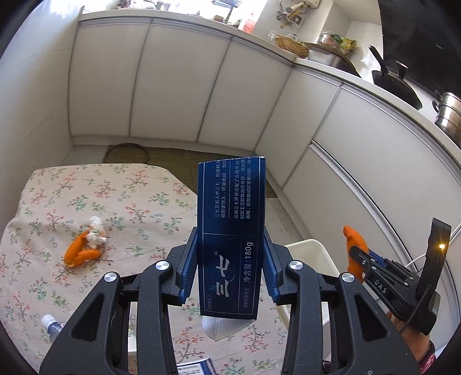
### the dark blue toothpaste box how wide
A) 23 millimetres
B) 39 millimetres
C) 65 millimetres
B

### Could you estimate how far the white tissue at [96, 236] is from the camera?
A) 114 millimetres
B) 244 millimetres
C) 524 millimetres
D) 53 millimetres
B

